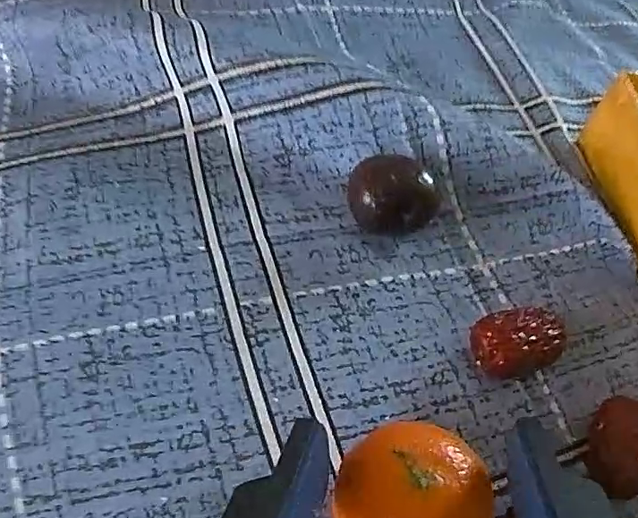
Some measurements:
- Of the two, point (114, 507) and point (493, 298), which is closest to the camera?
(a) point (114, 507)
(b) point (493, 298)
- (a)
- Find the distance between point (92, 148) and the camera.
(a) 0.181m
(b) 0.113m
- (a)
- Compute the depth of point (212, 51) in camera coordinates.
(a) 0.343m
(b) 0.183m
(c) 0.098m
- (b)
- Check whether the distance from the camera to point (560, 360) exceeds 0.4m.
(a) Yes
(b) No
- (b)
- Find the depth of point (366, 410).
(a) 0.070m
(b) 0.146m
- (b)
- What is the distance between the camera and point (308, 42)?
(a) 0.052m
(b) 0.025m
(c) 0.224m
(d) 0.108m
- (c)
